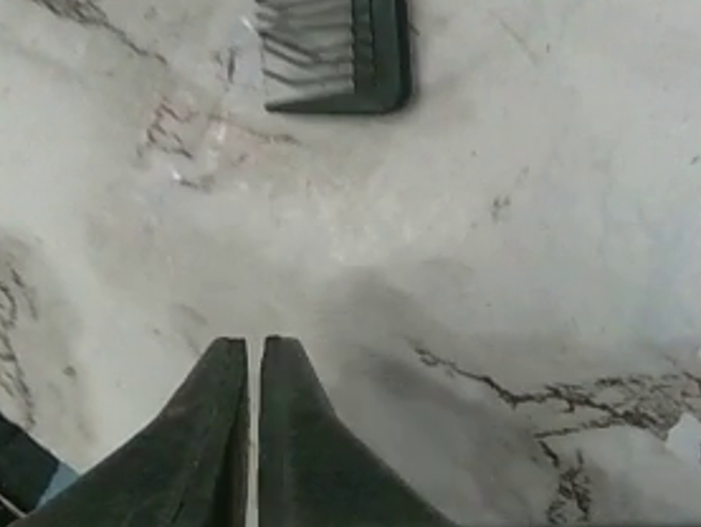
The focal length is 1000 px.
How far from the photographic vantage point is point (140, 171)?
17.9cm

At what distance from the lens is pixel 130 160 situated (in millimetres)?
179

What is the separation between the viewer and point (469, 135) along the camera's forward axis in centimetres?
16.0

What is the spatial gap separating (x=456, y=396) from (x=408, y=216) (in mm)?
31

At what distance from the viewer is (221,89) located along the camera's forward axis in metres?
0.171

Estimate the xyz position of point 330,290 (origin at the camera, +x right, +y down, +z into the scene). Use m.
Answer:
(-0.004, 0.004, 0.172)

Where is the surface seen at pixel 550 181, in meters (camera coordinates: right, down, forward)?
(0.031, -0.013, 0.158)

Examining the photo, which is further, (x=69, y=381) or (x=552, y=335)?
(x=69, y=381)

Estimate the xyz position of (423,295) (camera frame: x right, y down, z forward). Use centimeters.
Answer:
(1.2, 0.5, 16.7)

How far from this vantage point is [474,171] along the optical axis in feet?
0.528

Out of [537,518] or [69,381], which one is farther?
[69,381]

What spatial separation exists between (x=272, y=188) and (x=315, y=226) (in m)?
0.010

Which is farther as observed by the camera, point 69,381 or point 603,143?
point 69,381

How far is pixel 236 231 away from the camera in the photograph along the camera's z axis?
17.5 cm

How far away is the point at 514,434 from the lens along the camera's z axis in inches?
6.54

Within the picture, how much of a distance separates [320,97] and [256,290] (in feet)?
0.118

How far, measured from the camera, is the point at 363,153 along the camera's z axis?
166 mm

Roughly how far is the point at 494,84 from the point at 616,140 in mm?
21

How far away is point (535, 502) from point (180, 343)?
2.68 inches

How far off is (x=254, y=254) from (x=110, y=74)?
0.042 meters

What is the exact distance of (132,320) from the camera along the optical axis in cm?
18.4
